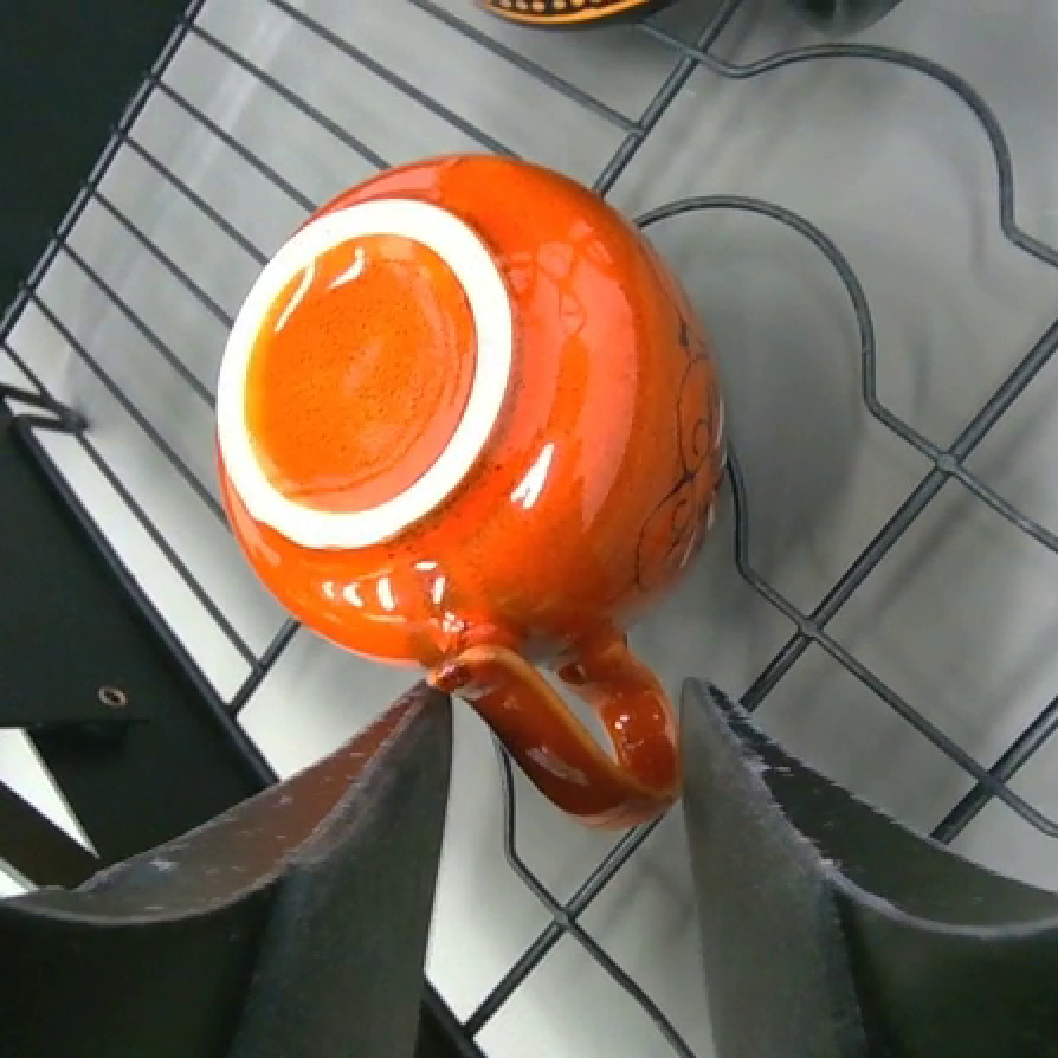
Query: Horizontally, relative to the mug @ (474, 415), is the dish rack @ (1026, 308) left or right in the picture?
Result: right
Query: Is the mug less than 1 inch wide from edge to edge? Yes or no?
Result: no
